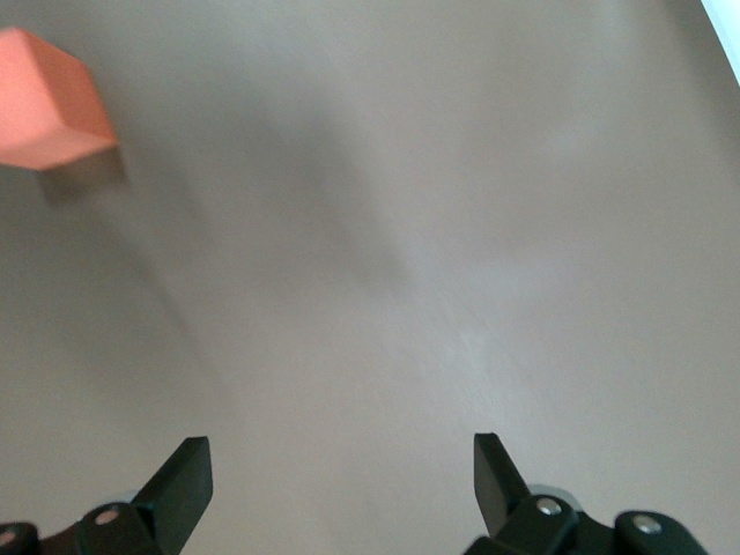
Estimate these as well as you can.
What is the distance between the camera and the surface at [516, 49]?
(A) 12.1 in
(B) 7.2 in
(A)
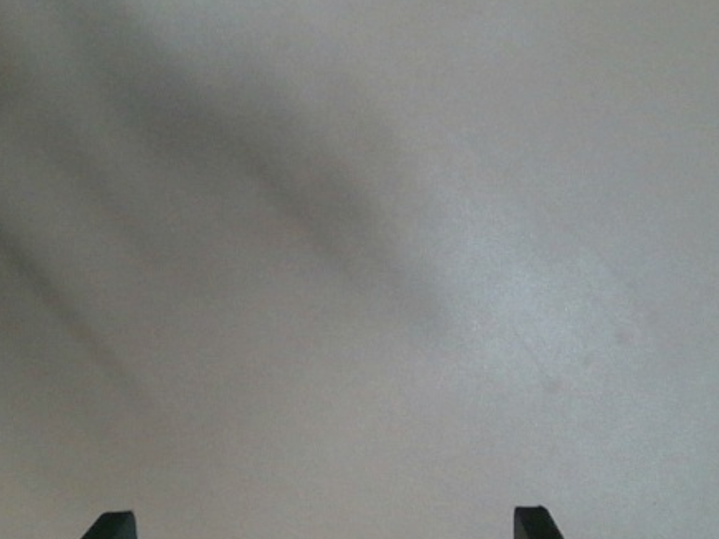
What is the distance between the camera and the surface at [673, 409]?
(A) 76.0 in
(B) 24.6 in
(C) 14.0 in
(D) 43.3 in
(C)
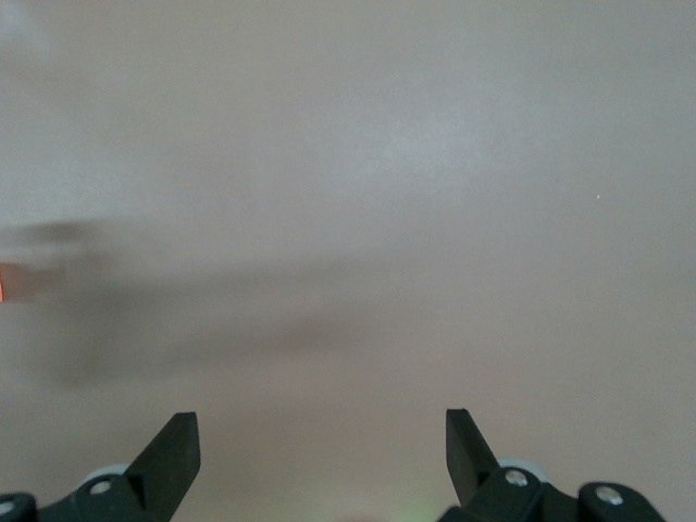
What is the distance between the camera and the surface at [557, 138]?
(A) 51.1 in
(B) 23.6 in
(B)
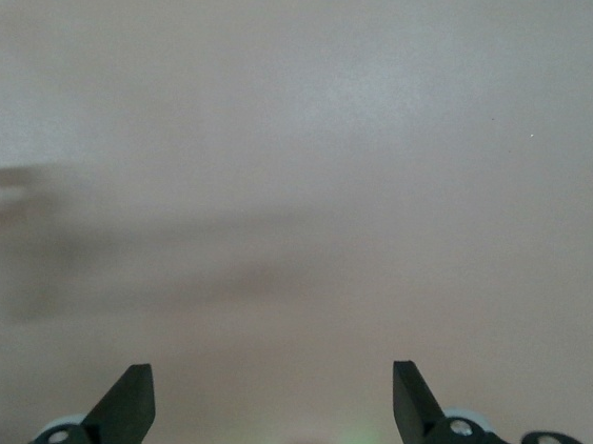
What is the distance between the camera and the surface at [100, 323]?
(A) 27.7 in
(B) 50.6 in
(A)
